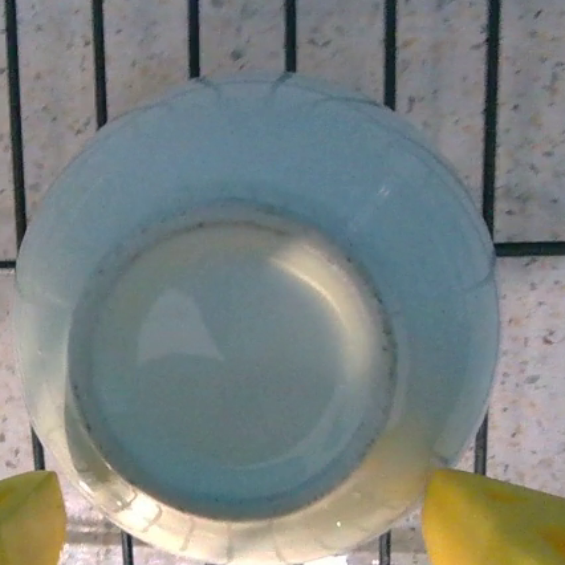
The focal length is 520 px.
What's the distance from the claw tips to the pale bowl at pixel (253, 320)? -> 3.6 centimetres
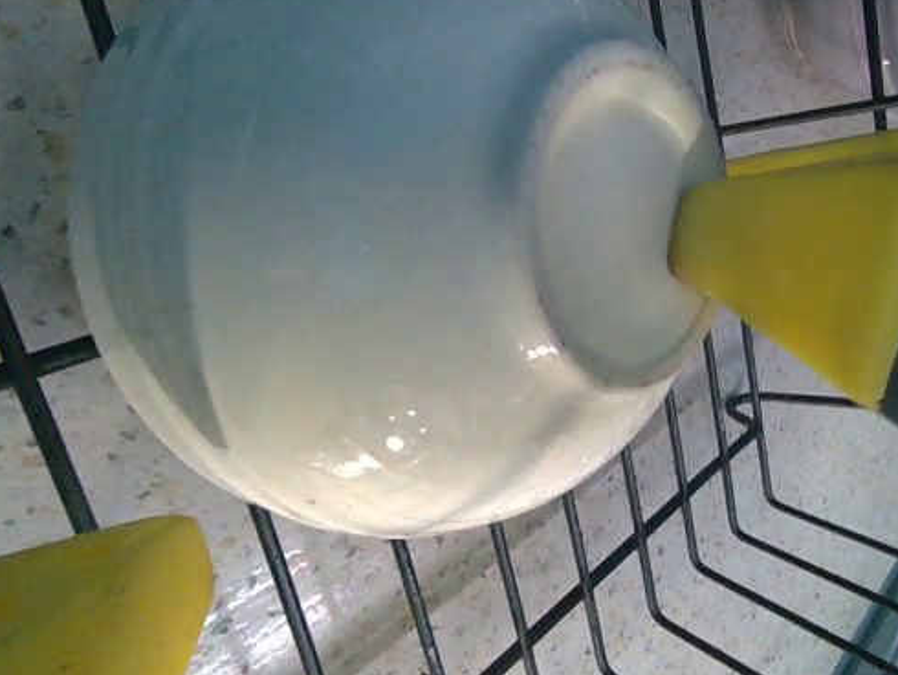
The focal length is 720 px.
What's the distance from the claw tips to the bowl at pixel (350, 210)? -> 5.2 centimetres
